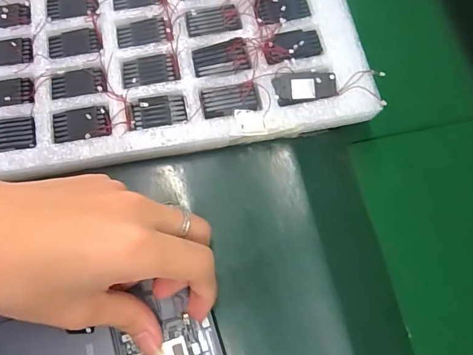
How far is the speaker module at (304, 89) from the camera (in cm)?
28.9
